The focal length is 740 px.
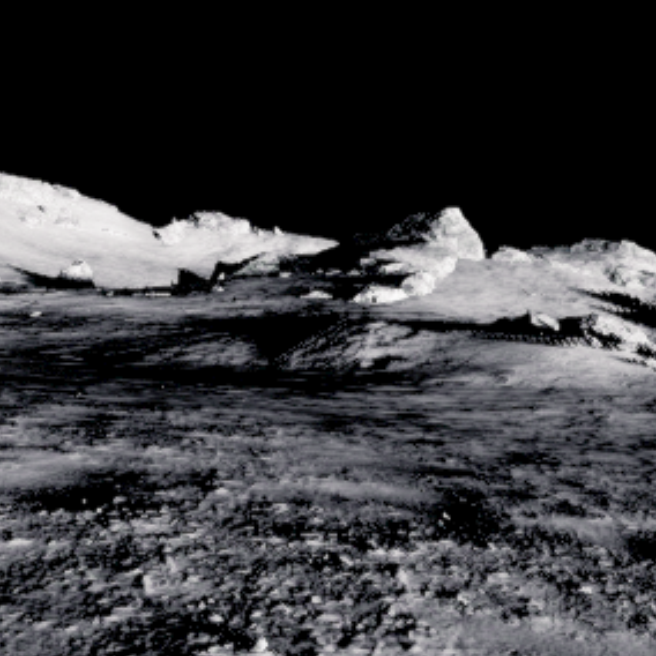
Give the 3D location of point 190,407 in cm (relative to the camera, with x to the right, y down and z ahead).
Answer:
(-155, 91, 800)

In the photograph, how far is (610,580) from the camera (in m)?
3.54

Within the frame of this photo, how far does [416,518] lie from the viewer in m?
4.14

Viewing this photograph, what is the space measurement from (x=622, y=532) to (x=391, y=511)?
63.3 inches

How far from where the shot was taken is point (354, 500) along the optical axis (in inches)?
171

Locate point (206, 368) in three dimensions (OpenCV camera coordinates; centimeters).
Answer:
(-405, 141, 2373)

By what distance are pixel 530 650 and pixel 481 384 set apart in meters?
20.6

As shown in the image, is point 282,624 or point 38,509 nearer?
point 282,624

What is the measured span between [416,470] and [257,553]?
10.6 feet

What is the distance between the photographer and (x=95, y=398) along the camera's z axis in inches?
293

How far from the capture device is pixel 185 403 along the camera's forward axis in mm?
8584

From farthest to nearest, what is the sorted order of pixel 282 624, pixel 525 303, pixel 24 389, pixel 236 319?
pixel 525 303 > pixel 236 319 > pixel 24 389 > pixel 282 624

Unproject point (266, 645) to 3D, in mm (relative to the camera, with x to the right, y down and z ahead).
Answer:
(-175, 879, 1982)

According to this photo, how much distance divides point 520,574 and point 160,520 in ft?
5.33

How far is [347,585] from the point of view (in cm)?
275

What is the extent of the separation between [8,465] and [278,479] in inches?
64.5

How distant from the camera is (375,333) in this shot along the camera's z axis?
2980 centimetres

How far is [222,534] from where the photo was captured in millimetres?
3119

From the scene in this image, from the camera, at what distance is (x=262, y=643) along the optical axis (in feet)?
6.48

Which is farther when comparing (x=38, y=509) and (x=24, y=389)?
(x=24, y=389)

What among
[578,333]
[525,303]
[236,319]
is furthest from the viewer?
[525,303]

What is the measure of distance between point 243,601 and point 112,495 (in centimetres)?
130

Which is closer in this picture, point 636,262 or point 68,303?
point 68,303
